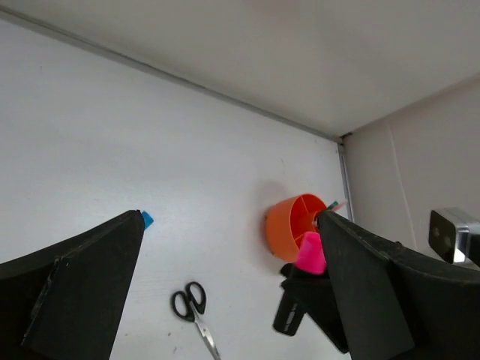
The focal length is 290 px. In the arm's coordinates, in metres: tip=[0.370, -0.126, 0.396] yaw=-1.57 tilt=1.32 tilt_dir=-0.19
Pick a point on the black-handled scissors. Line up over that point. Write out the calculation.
Black-handled scissors: at (193, 307)
Spot straight below the gripper: (85, 270)
Gap right in the image ≈ 0.185 m
Gap up in the image ≈ -0.054 m
Image right, in the arm's axes = (cos(yaw), sin(yaw)) = (cos(-1.57), sin(-1.57)) = (0.001, -1.000)
Image up, in the arm's axes = (-sin(yaw), cos(yaw)) = (1.000, 0.001)
Move = gap right × image right + gap up × image up = 0.185 × (0.001, -1.000) + (-0.054) × (1.000, 0.001) = (-0.054, -0.185) m
Goal = tip + move = (0.370, -0.126) + (-0.054, -0.185) = (0.316, -0.311) m
Length of the move = √((-0.054)² + (-0.185)²) = 0.193 m
Lined up already (within 0.02 m)? 0.193 ≥ 0.02, so no
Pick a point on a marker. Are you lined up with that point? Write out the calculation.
Marker: at (310, 264)
Spot straight below the gripper: (85, 270)
Gap right in the image ≈ 0.130 m
Gap up in the image ≈ -0.011 m (as if seen from straight overhead; perspective puts the point's pixel above the landing spot)
Image right, in the arm's axes = (cos(yaw), sin(yaw)) = (cos(-1.57), sin(-1.57)) = (0.001, -1.000)
Image up, in the arm's axes = (-sin(yaw), cos(yaw)) = (1.000, 0.001)
Move = gap right × image right + gap up × image up = 0.130 × (0.001, -1.000) + (-0.011) × (1.000, 0.001) = (-0.011, -0.130) m
Goal = tip + move = (0.370, -0.126) + (-0.011, -0.130) = (0.359, -0.256) m
Length of the move = √((-0.011)² + (-0.130)²) = 0.130 m
Lined up (within 0.02 m)? 0.130 ≥ 0.02, so no
